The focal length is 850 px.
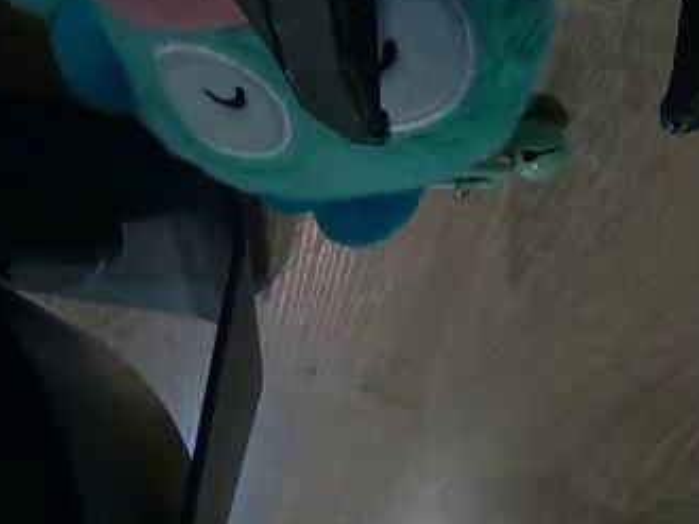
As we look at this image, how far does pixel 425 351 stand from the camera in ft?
0.845

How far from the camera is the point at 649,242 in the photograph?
0.200m

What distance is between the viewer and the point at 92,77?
14.5 cm

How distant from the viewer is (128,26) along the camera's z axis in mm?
122

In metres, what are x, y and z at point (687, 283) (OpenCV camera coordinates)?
(0.086, 0.006, 0.211)

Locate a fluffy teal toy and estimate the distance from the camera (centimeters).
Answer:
(321, 160), 13.6 centimeters

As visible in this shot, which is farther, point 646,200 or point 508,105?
point 646,200

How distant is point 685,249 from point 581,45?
0.069 m

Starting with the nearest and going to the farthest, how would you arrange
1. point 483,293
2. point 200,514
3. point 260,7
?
point 260,7, point 200,514, point 483,293

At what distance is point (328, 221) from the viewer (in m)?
0.155

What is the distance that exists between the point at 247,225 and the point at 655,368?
128mm

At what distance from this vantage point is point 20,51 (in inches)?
7.12

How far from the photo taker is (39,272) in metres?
0.199

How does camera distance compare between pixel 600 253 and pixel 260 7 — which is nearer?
pixel 260 7

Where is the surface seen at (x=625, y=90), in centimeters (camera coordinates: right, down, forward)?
(5.4, -3.4, 16.3)

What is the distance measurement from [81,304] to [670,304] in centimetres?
16.4

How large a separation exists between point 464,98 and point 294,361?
0.163 metres

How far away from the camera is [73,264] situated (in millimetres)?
201
